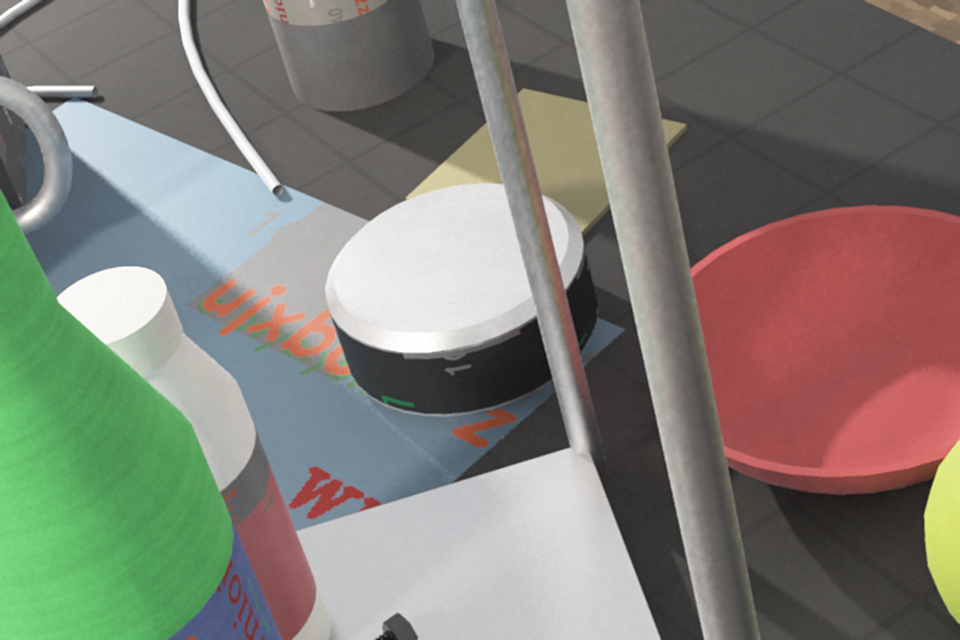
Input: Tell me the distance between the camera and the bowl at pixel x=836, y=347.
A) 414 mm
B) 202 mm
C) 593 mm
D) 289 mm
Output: C
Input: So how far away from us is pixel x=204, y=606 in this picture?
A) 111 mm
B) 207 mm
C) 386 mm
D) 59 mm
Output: C
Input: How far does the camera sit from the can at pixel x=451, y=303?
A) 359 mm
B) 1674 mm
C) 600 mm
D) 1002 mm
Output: C
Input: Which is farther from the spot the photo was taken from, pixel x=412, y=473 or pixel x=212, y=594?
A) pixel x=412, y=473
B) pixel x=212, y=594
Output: A
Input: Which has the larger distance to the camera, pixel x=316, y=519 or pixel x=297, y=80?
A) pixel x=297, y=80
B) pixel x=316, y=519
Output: A
